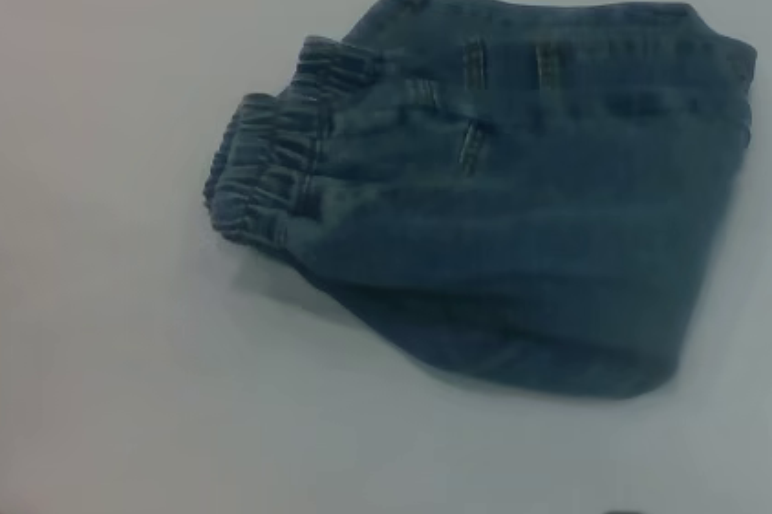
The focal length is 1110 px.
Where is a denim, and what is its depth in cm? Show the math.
Location: (500, 178)
Endpoints: (276, 96), (712, 234)
Span in pixels = √((712 − 276)² + (234 − 96)²) = 457 px
True span ≈ 25.2 cm
Distance = focal length × true span / span in pixels = 1110 × 25.2 / 457 = 61.2 cm
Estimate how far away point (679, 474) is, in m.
0.512
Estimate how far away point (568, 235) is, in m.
0.574
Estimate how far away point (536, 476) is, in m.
0.511
